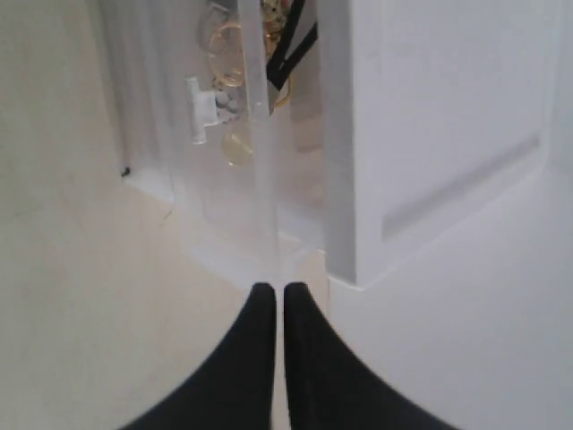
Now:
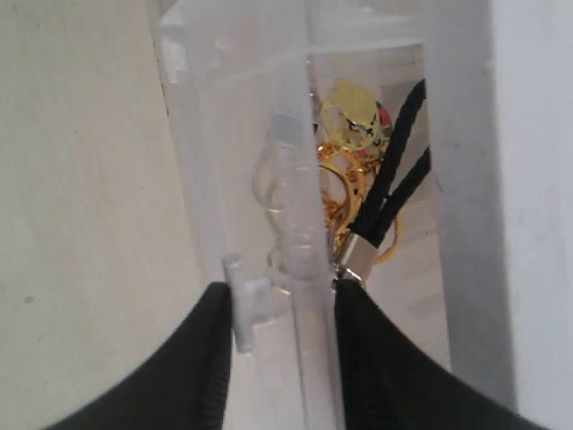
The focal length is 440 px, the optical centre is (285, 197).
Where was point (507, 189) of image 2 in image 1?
[360, 24]
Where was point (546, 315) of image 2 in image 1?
[375, 105]
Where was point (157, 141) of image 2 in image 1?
[75, 15]
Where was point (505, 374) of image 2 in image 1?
[353, 131]
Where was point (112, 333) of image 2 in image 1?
[37, 189]
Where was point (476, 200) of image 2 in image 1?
[345, 30]
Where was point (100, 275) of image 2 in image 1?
[25, 136]
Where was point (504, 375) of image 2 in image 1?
[352, 132]
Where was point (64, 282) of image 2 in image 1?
out of view
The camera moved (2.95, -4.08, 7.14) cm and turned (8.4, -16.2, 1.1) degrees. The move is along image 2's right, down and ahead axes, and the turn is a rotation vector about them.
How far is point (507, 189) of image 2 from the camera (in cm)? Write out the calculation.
Same point in image 1: (360, 24)
Lens distortion: small
Without the rotation = (360, 24) rotated by (-8.4, 16.2, -1.1) degrees = (488, 81)
Parallax in y = 81 − 189 = -108 px
Pixels from centre = 81 − 197 = -116 px
Depth = (focal length × move down − pixels from centre × move ahead) / parallax = (440 × (-4.08) − (-116) × 7.14) / (-108) = (-1795.2 − (-828.24)) / (-108) = -966.96 / (-108) = 9.0 cm
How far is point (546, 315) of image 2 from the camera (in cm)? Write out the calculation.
Same point in image 1: (375, 105)
Lens distortion: small
Without the rotation = (375, 105) rotated by (-8.4, 16.2, -1.1) degrees = (512, 162)
Parallax in y = 162 − 315 = -153 px
Pixels from centre = 162 − 197 = -35 px
Depth = (focal length × move down − pixels from centre × move ahead) / parallax = (440 × (-4.08) − (-35) × 7.14) / (-153) = (-1795.2 − (-249.9)) / (-153) = -1545.3 / (-153) = 10.1 cm
